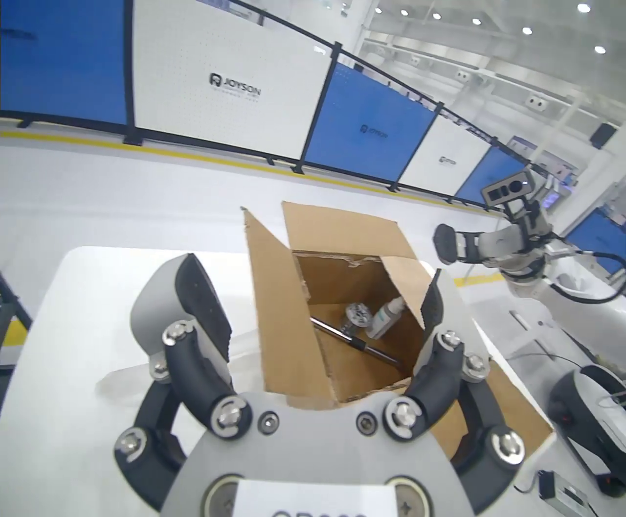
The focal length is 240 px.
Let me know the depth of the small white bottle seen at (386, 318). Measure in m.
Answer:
0.46 metres.
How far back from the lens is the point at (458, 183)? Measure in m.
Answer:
3.60 metres.
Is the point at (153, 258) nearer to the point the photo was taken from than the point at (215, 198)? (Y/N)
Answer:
Y.
